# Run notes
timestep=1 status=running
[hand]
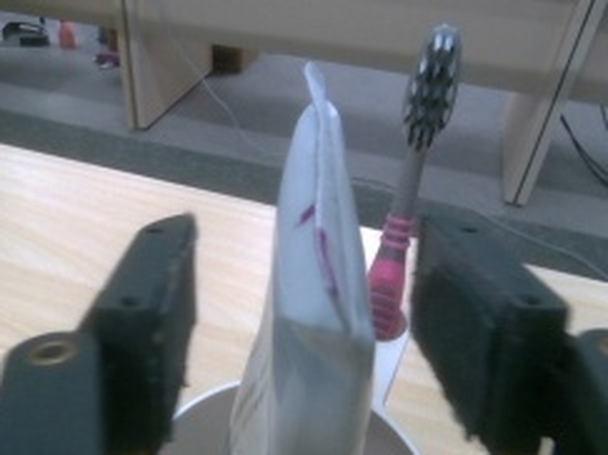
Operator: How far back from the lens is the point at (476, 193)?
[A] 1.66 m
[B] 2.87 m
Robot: A
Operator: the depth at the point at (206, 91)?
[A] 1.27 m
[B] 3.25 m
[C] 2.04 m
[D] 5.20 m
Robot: C
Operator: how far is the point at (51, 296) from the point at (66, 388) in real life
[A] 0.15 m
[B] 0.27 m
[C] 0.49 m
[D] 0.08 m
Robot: B
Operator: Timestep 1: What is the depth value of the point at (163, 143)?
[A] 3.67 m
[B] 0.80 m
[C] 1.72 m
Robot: C
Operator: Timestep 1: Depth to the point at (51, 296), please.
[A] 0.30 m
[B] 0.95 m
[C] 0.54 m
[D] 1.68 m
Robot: A
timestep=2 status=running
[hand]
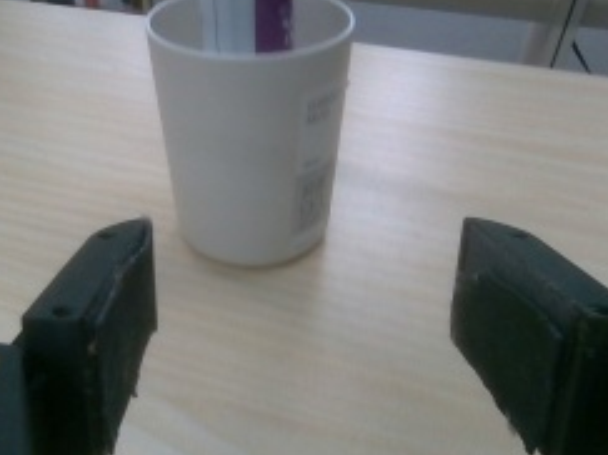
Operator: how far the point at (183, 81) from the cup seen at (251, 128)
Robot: 0.03 m
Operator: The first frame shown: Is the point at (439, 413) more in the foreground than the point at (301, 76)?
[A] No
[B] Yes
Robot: B
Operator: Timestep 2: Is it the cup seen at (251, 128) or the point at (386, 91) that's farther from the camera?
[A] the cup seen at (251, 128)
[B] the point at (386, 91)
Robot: B
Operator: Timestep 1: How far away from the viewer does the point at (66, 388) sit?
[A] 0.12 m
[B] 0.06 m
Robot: B
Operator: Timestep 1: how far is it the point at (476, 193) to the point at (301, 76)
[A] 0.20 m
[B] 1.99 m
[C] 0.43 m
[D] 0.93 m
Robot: D
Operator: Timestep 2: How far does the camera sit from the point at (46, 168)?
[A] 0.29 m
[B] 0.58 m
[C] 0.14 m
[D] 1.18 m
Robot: A
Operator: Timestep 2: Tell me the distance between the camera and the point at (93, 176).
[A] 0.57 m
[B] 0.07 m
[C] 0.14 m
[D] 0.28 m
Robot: D
